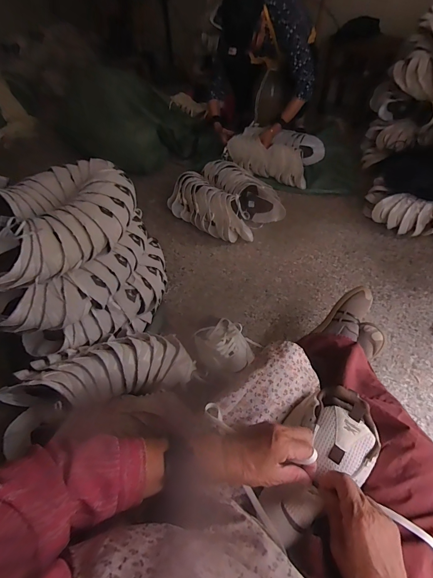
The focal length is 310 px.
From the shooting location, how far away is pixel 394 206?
4.172ft

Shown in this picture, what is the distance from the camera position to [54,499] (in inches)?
11.69

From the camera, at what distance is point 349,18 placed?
179.2 cm

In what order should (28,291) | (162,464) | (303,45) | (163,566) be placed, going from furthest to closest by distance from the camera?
(303,45) > (28,291) > (162,464) > (163,566)

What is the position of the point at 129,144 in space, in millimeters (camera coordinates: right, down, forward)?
(-444, -741, 1577)

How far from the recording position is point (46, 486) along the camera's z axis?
0.30 metres

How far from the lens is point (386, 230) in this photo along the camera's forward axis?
1.32 metres

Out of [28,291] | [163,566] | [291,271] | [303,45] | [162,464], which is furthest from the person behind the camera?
[303,45]

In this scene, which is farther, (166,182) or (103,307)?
(166,182)

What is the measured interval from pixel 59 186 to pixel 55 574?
81.6cm

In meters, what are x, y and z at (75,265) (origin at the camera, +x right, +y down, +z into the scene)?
(-0.336, -0.058, 0.747)

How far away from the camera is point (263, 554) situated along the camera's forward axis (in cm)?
32.9

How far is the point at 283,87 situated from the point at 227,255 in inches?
41.26

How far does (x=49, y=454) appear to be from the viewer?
0.34 meters

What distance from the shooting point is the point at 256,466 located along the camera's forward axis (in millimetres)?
378

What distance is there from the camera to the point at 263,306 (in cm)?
110.7

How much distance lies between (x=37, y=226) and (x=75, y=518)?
0.57 metres

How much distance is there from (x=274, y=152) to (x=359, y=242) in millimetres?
628

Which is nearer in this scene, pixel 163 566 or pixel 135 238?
pixel 163 566

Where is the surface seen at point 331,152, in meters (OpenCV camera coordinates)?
(0.656, -0.781, 1.738)

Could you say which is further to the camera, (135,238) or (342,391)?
(135,238)

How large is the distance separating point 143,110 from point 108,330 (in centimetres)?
121.9

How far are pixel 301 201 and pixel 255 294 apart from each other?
0.63 m
